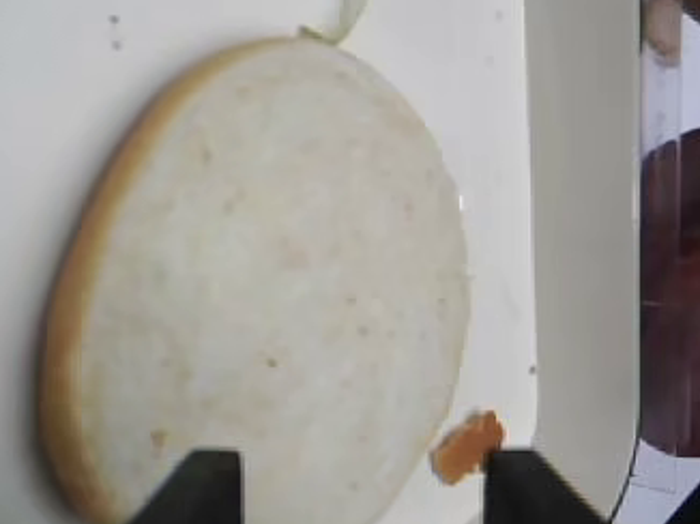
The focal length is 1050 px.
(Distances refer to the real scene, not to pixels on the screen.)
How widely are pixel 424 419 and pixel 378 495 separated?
0.018m

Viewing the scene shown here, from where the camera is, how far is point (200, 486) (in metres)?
0.105

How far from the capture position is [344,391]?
18.4 cm

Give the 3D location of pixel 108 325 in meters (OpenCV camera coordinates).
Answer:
(-0.034, 0.009, 0.146)

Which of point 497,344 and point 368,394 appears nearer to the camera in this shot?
point 368,394

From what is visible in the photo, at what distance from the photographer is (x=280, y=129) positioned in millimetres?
165

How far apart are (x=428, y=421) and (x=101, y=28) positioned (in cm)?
9.9

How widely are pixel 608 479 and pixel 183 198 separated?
6.22 inches

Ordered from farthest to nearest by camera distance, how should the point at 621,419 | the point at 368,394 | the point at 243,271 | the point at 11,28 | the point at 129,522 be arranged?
the point at 621,419, the point at 368,394, the point at 243,271, the point at 11,28, the point at 129,522

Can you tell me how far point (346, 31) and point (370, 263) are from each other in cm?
4.3

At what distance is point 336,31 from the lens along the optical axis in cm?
19.0

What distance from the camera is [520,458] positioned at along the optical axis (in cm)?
11.3

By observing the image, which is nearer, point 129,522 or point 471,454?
point 129,522

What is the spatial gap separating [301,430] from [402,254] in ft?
0.125

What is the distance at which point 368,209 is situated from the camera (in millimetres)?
183

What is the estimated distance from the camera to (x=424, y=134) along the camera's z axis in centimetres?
19.6

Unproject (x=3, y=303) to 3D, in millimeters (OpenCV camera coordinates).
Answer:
(-47, 6, 144)

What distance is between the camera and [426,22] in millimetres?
211

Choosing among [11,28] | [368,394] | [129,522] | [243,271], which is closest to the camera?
[129,522]

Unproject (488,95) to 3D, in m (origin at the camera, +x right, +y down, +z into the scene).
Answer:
(0.031, -0.037, 0.233)

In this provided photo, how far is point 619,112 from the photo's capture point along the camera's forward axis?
0.240 meters

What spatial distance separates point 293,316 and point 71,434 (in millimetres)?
41

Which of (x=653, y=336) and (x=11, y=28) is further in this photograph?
(x=653, y=336)
